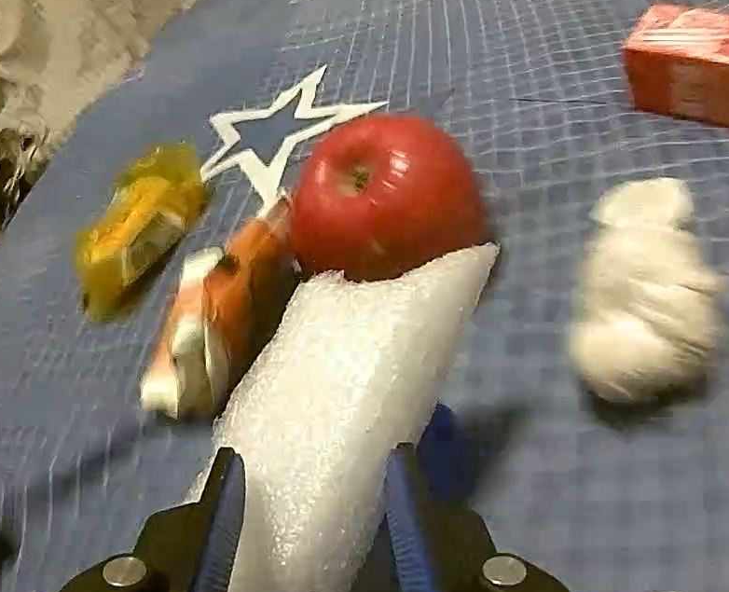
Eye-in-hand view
I'd like the distance from the camera to point <31, 171>. Give it in inches. Digits only. 39.2
Give the depth of point <655, 543> relative to the camera. Give it in inches. Digits only. 5.3
Checking: how far is point <728, 572> from my camera right now in inches? Digits only. 4.7
Of the two, point <26, 305> and point <554, 199>, which is closest to the camera? point <554, 199>
